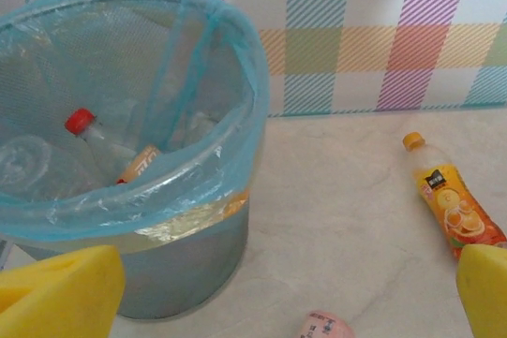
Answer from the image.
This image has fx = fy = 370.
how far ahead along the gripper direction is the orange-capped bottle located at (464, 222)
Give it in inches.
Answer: 11.4
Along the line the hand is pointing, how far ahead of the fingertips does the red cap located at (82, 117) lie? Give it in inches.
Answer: 11.9
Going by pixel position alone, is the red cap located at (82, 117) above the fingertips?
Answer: yes
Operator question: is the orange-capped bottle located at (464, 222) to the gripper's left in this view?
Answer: no
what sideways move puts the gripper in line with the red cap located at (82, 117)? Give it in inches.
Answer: 9.0 to the left
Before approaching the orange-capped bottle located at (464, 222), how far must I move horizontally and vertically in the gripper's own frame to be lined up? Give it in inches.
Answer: 8.7 to the right / 9.3 down
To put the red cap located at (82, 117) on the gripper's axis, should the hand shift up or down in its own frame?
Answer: down
